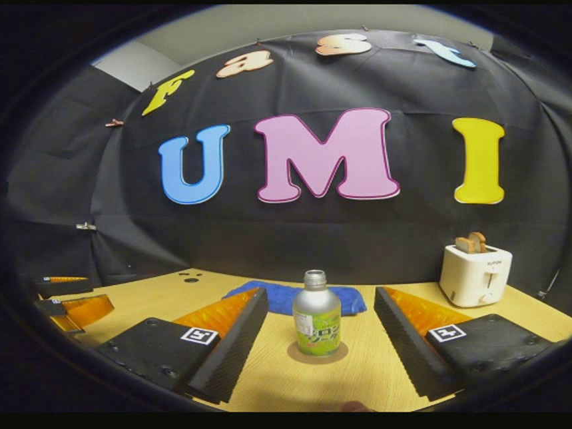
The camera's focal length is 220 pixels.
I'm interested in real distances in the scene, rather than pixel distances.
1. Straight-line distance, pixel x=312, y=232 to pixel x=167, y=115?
Roughly 73.6 centimetres in a straight line.
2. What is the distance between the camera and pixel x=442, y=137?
Approximately 39.6 centimetres.
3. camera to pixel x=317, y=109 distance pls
Estimated at 50.7 centimetres.
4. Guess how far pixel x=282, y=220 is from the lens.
That's 60.1 centimetres.
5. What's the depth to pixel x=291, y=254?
Its depth is about 62.2 centimetres.
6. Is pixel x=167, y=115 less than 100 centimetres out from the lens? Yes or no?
yes
